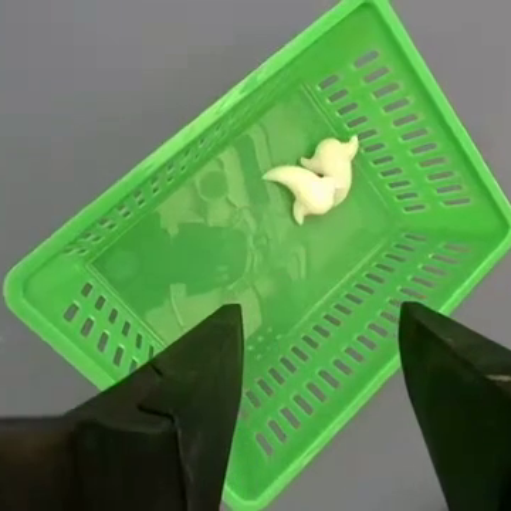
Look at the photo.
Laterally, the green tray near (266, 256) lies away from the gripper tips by 1.5 centimetres left.
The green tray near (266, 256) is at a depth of 20.4 centimetres.
